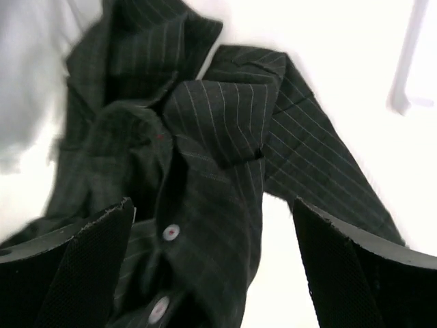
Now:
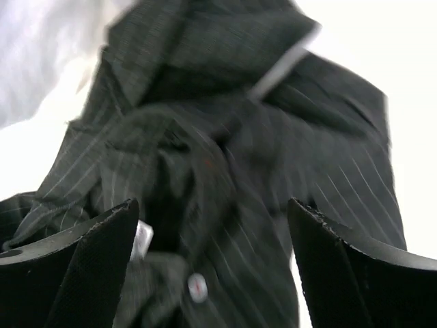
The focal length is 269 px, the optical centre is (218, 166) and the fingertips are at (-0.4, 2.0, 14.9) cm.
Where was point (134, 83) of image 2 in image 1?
[93, 96]
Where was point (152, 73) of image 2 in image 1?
[102, 82]
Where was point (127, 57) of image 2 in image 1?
[82, 75]
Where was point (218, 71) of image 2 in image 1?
[150, 71]
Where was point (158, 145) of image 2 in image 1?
[129, 146]
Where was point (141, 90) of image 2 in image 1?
[99, 99]
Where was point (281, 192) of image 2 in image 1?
[228, 149]
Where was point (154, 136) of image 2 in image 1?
[124, 140]
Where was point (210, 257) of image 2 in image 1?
[179, 208]
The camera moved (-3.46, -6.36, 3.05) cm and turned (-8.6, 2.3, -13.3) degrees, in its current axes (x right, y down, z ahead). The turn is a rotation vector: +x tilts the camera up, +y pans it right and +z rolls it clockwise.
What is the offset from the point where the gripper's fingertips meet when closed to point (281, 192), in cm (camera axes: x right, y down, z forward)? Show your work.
Same point in image 1: (228, 149)
Lens distortion: small
Without the rotation = (228, 149) rotated by (8.6, -2.3, 13.3) degrees = (226, 110)
Parallax in y = 110 − 192 = -82 px
Pixels from centre = 110 − 166 = -56 px
Depth = (focal length × move down − pixels from centre × move ahead) ÷ parallax = (269 × (-6.36) − (-56) × 3.05) ÷ (-82) = (-1710.84 − (-170.8)) ÷ (-82) = -1540.04 ÷ (-82) = 18.8 cm
Right of the camera = (x − centre x) × depth ÷ focal length = (281 − 218) × 18.8 ÷ 269 = 4.4 cm
Down from the camera = (y − centre y) × depth ÷ focal length = (192 − 166) × 18.8 ÷ 269 = 1.8 cm
Offset = (right, down, depth) − fingertips = (4.4, 1.8, 18.8) − (-0.4, 2.0, 14.9) = (4.8, -0.2, 3.9) cm
Is that point where the fingertips would close? no
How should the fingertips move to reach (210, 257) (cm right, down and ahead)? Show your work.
Same point in image 1: (179, 208)
Lens distortion: small
Without the rotation = (179, 208) rotated by (8.6, -2.3, 13.3) degrees = (164, 157)
Parallax in y = 157 − 257 = -100 px
Pixels from centre = 157 − 166 = -9 px
Depth = (focal length × move down − pixels from centre × move ahead) ÷ parallax = (269 × (-6.36) − (-9) × 3.05) ÷ (-100) = (-1710.84 − (-27.45)) ÷ (-100) = -1683.39 ÷ (-100) = 16.8 cm
Right of the camera = (x − centre x) × depth ÷ focal length = (210 − 218) × 16.8 ÷ 269 = -0.5 cm
Down from the camera = (y − centre y) × depth ÷ focal length = (257 − 166) × 16.8 ÷ 269 = 5.7 cm
Offset = (right, down, depth) − fingertips = (-0.5, 5.7, 16.8) − (-0.4, 2.0, 14.9) = (-0.1, 3.7, 1.9) cm
Is that point where the fingertips would close? no
